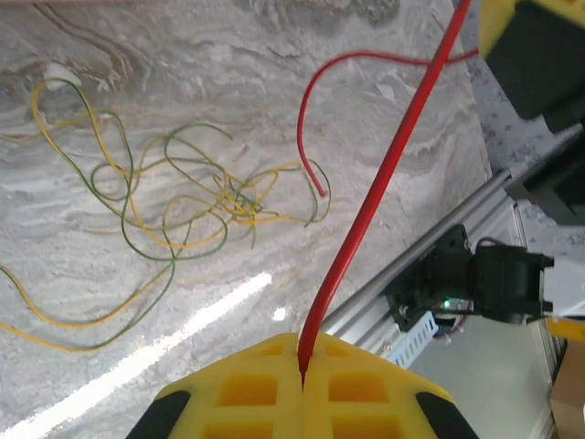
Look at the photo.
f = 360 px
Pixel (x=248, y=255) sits 33.7 cm from the camera.
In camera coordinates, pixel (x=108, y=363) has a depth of 26.4 cm.
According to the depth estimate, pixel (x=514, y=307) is 38.8 cm from the camera.
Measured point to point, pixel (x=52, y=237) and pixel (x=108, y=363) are 10.1 cm apart.
